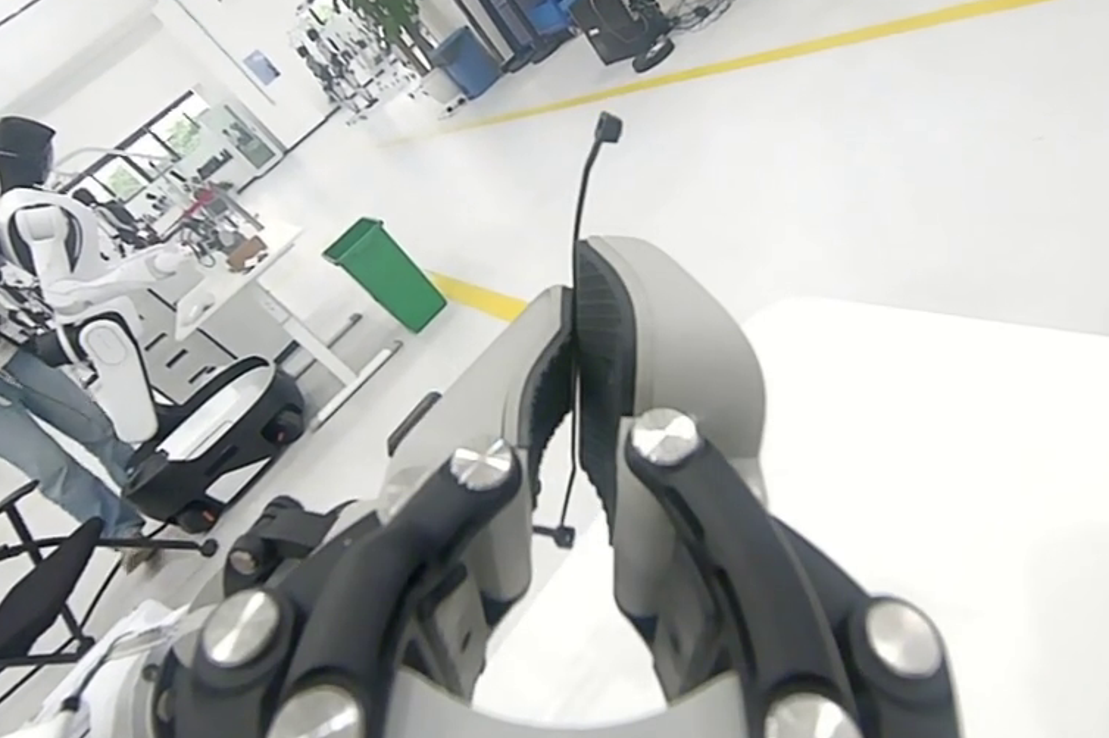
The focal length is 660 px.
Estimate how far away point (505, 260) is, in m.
2.755
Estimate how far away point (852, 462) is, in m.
0.403
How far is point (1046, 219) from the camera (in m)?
1.312
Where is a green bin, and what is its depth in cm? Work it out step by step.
Location: (368, 252)
Edges: (344, 232), (431, 319)
Size in the image = √((431 - 344)² + (319 - 232)²) = 123 px
Real size ≈ 49.2 cm
Distance from the camera = focal length × real size / size in the image = 660 × 49.2 / 123 = 264.0 cm
